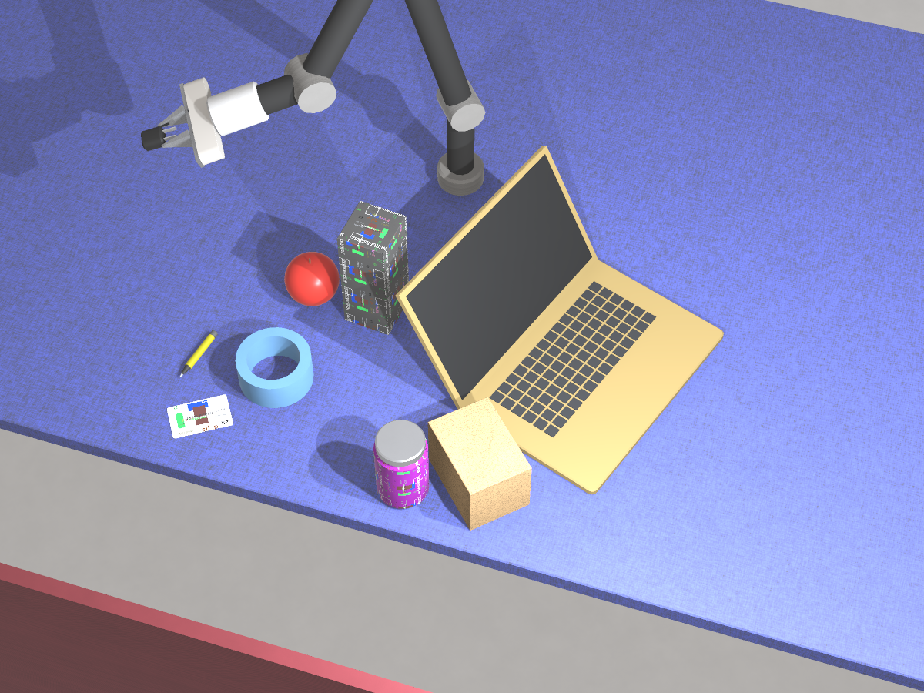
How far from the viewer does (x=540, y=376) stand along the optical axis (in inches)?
92.50

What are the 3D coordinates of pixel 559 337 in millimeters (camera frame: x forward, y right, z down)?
(2389, 142, -13)

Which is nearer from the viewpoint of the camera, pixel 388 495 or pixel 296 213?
pixel 388 495

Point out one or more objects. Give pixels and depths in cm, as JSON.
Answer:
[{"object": "pen", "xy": [199, 352], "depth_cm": 237.7}, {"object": "jar", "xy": [401, 463], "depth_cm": 214.0}]

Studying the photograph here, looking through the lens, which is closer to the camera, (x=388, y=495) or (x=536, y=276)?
(x=388, y=495)

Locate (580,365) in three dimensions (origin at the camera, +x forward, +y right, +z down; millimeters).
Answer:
(2359, 170, 27)

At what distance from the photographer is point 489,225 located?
2305 millimetres

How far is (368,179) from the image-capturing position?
2584 mm

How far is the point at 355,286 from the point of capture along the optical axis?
2.341 m

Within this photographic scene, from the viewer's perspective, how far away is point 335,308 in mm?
2436

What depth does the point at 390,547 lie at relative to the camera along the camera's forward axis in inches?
122.31

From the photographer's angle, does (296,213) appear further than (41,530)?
No

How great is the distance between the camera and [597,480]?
2248mm

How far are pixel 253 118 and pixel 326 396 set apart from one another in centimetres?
40.9

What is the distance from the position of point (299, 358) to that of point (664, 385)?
20.58 inches

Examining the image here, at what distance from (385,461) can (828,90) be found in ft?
3.482

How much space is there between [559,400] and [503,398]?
0.258ft

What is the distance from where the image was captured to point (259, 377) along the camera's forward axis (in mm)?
2304
